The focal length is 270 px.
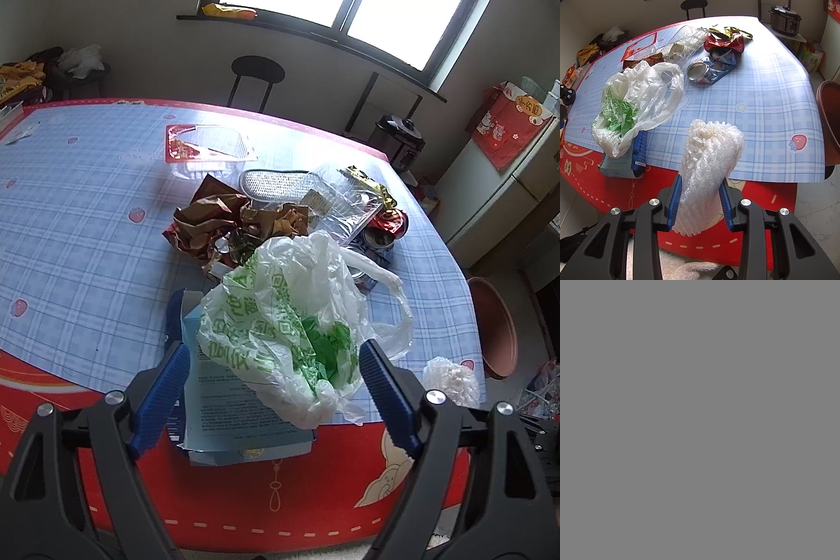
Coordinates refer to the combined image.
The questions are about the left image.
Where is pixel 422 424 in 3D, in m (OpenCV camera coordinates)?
(0.047, 0.047, 0.068)

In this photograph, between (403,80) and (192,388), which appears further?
(403,80)

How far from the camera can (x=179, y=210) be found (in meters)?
0.291

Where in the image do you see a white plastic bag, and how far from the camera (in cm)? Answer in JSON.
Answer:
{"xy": [287, 319], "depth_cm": 19.7}

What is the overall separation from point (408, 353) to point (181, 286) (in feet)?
1.017

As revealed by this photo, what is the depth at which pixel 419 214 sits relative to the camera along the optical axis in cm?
49.4

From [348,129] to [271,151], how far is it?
1218 millimetres

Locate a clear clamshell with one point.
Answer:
(340,203)

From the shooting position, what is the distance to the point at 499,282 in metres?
1.949

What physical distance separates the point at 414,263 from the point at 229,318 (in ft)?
1.169

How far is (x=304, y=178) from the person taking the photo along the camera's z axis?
0.434 m

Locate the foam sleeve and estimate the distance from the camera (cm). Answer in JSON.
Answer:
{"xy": [450, 380], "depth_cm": 21.0}

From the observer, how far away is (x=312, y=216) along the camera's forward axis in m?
0.359

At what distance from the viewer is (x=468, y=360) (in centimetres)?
31.8

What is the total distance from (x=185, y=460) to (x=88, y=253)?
0.271 metres

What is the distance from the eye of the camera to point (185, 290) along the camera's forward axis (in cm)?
26.7

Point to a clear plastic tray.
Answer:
[210, 145]

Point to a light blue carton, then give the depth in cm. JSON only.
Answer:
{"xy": [229, 401], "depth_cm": 22.3}

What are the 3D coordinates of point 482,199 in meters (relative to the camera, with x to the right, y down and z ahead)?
(1.256, -0.497, 1.237)

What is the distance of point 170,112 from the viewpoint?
49.0 centimetres

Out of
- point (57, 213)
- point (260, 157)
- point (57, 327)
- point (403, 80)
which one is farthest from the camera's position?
point (403, 80)

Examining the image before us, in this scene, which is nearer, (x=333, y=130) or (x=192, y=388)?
(x=192, y=388)
